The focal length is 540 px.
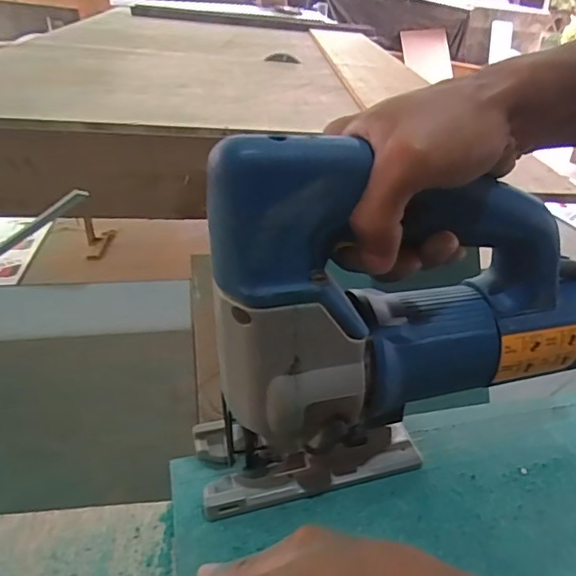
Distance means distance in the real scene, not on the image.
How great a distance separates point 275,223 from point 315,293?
0.038 metres

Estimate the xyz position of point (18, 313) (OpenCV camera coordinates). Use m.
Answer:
(-0.503, 0.052, 1.160)

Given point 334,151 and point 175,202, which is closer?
point 334,151

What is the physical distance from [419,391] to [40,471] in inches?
40.57

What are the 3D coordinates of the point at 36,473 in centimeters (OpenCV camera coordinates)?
(-46.7, 35.9, 113.4)

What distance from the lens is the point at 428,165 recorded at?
232mm

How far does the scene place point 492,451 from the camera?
344 mm

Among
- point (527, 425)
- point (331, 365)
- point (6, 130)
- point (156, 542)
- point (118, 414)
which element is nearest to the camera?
point (331, 365)

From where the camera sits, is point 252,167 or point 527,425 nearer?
point 252,167

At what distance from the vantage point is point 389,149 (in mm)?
236

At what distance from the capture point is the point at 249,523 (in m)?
0.308

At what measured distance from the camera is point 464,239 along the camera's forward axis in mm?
284

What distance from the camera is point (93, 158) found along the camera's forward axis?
1.076 m

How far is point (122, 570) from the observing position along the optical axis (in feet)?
0.967

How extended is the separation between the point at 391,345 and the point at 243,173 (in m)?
0.121

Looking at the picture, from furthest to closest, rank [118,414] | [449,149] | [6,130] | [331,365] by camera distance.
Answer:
[118,414] → [6,130] → [331,365] → [449,149]

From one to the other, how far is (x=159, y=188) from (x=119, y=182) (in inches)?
2.72

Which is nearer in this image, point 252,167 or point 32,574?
point 252,167

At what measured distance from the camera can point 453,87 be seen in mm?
250

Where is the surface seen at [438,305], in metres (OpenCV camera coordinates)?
(0.093, 0.011, 0.314)

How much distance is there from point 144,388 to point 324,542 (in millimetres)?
1006

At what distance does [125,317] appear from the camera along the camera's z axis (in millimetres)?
1190

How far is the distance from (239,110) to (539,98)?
1.022 m
